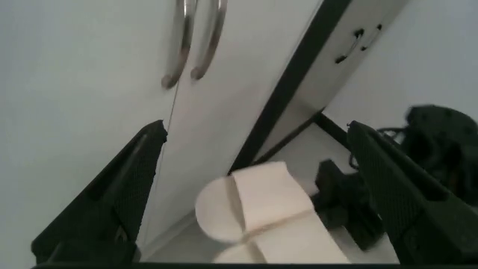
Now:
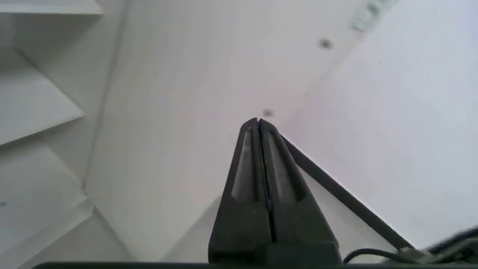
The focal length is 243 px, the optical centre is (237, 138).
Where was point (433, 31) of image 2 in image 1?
out of view
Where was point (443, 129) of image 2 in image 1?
out of view
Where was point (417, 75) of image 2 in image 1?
out of view
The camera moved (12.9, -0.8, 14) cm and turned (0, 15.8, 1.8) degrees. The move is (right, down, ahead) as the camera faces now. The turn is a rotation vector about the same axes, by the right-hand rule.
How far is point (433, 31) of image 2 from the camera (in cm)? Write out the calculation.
Match in image 1: out of view, so can't triangulate
Estimated depth: about 40.6 cm
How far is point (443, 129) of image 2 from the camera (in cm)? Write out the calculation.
Match in image 1: out of view, so can't triangulate
Estimated depth: about 45.4 cm
